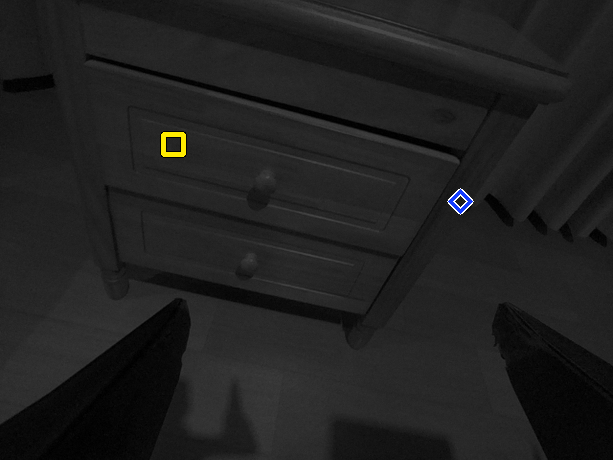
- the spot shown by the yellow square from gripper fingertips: 0.33 m
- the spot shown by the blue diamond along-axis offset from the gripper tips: 0.29 m
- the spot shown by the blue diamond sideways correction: right by 0.15 m
